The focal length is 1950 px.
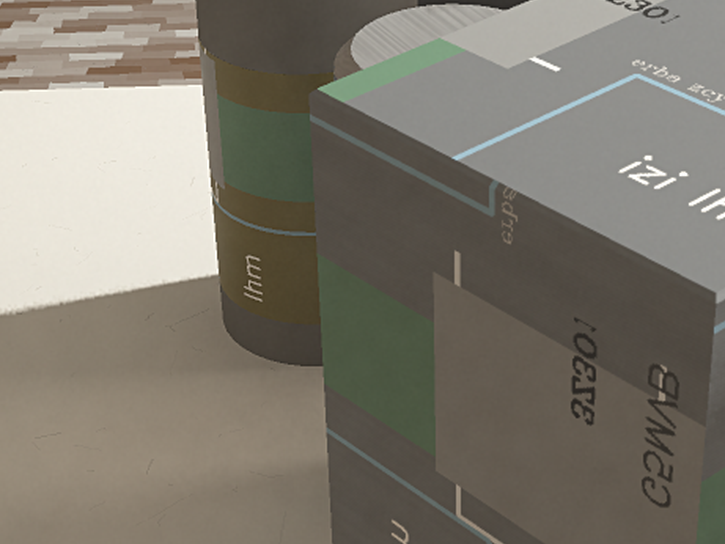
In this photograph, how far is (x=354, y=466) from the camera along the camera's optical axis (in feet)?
0.987

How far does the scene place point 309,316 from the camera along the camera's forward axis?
564mm

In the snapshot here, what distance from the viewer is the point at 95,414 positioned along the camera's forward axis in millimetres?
557

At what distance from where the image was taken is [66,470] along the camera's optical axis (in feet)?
1.754

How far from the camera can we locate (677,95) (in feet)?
0.874

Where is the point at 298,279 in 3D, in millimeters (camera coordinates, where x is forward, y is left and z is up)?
(558, 18, -2)

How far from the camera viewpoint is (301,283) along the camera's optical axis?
0.558m

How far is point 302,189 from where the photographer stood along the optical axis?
0.542 metres

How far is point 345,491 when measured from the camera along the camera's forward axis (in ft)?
1.004

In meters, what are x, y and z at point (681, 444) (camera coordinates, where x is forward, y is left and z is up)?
(0.238, -0.039, -0.021)

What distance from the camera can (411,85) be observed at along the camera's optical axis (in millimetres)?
272

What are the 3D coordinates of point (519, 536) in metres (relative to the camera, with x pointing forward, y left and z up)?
(0.273, -0.022, -0.037)
